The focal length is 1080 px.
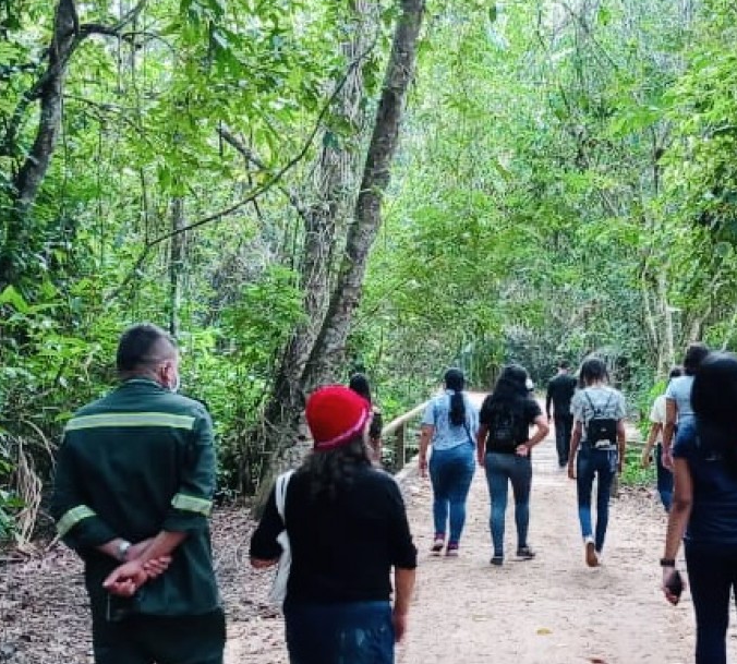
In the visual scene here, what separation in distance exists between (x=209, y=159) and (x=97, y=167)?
1418mm

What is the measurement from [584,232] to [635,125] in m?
8.13

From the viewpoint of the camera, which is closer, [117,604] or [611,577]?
[117,604]

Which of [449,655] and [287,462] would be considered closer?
[449,655]

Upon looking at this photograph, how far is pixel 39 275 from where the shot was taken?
10.3 metres

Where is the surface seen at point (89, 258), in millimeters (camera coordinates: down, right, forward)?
(-725, -2848, 11565)

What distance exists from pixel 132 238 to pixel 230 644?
276 inches

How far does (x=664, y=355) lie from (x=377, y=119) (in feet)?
37.8

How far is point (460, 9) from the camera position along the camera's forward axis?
1295 centimetres

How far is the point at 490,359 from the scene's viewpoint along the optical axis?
3241cm

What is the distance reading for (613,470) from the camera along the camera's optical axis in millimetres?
9427

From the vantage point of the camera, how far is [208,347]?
12620 millimetres

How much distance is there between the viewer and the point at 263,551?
4028mm

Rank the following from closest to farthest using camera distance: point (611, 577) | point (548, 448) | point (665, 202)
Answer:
point (611, 577) → point (665, 202) → point (548, 448)

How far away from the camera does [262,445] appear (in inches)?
490

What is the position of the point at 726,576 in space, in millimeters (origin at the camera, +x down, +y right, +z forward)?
(1142, 1681, 4889)

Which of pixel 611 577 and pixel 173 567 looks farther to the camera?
pixel 611 577

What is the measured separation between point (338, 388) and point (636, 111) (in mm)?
7163

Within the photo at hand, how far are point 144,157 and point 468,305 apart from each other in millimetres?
9694

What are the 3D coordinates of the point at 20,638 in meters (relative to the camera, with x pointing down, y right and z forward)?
(1.97, -2.23, 6.98)

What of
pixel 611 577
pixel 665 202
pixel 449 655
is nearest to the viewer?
pixel 449 655

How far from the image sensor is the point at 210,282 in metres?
16.1

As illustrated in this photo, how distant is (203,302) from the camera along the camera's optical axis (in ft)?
49.7
